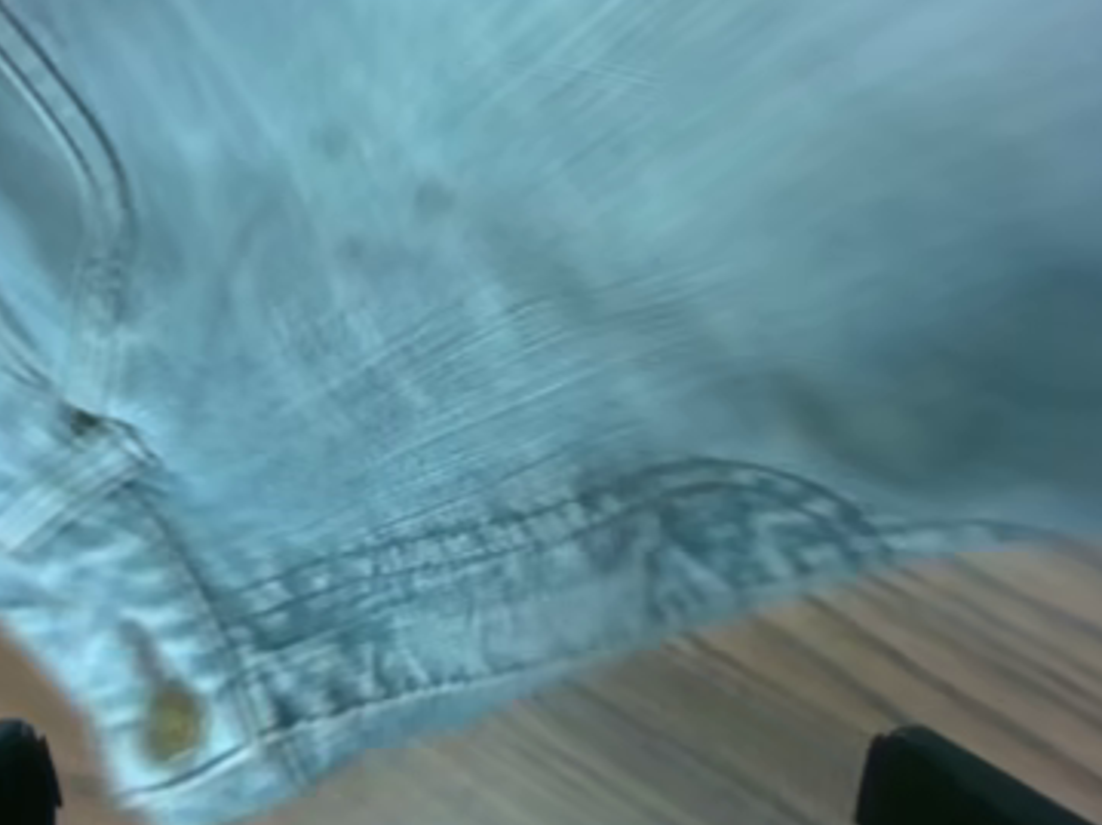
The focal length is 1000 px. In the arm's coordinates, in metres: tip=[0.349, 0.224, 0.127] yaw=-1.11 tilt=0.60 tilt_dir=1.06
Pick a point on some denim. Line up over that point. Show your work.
Denim: pixel (468, 265)
Where the gripper would land: (674, 602)
Error right in the image ≈ -0.049 m
Error up in the image ≈ 0.078 m
Image right, in the arm's axes = (cos(yaw), sin(yaw)) = (cos(-1.11), sin(-1.11)) = (0.445, -0.896)
Image up, in the arm's axes = (-sin(yaw), cos(yaw)) = (0.896, 0.445)
Move = error right × image right + error up × image up = -0.049 × (0.445, -0.896) + 0.078 × (0.896, 0.445) = (0.048, 0.079) m
New position = tip + move = (0.349, 0.224) + (0.048, 0.079) = (0.397, 0.303) m
Distance to move = √(0.048² + 0.079²) = 0.092 m
Already lined up (within 0.02 m)? 0.092 ≥ 0.02, so no
